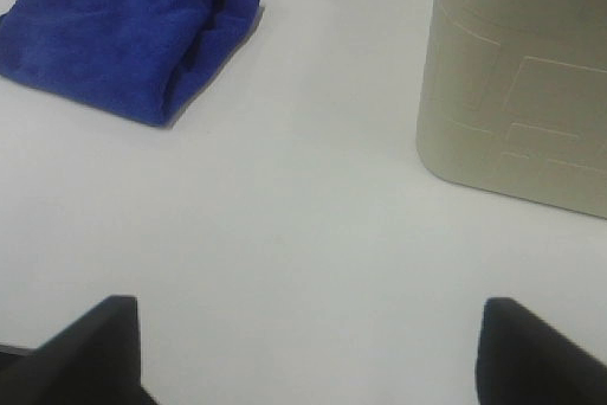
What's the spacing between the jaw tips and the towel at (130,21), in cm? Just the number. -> 38.5
